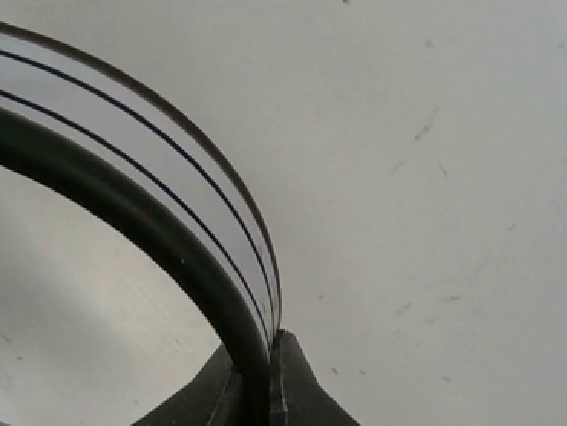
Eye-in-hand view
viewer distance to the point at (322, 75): 439 millimeters.
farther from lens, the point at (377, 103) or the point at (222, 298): The point at (377, 103).
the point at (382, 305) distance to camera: 428 millimeters.
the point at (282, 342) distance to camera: 130 millimeters.
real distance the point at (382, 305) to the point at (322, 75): 169 millimeters.
